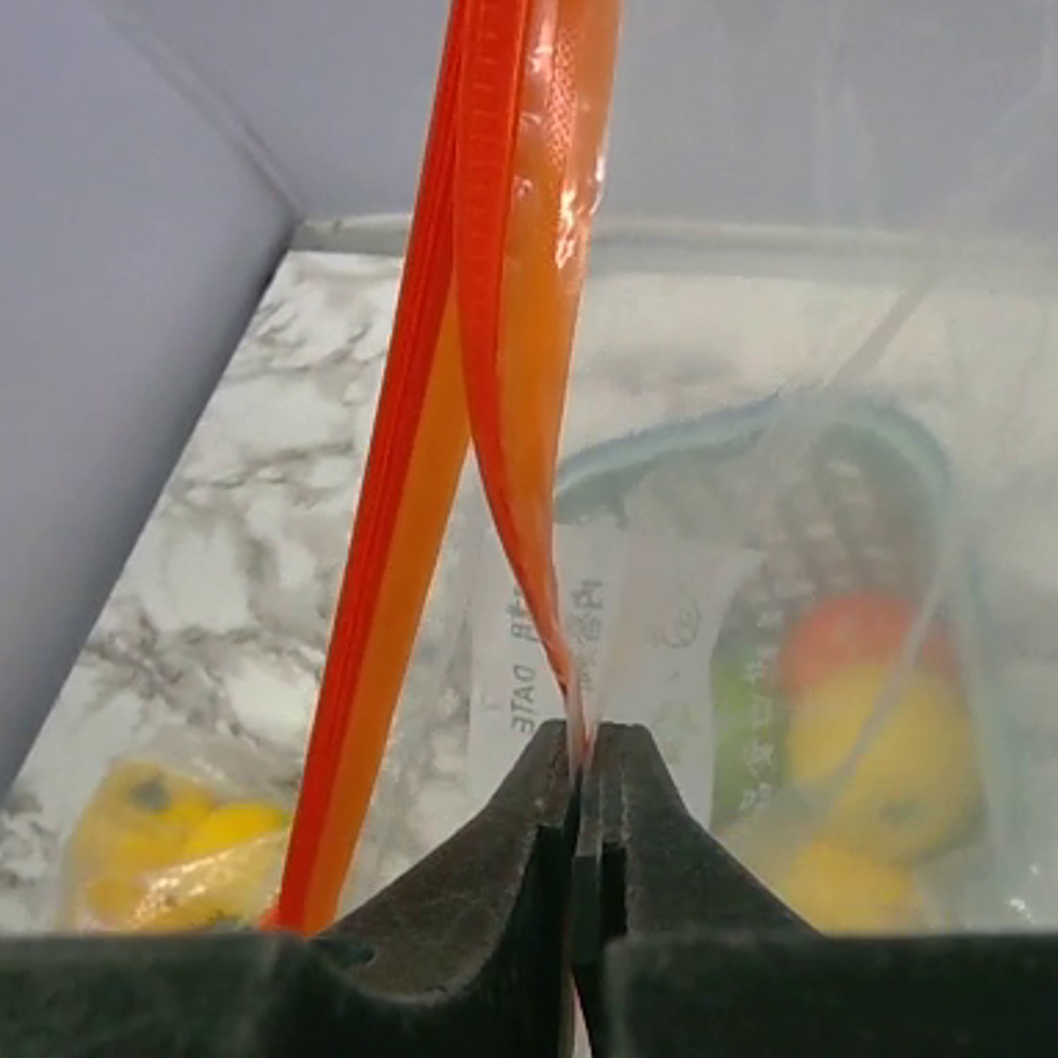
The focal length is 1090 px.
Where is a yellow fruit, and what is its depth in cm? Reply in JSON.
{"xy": [901, 799], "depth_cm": 48.6}
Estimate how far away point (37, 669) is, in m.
0.81
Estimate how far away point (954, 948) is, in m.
0.03
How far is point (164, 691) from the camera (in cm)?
75.2
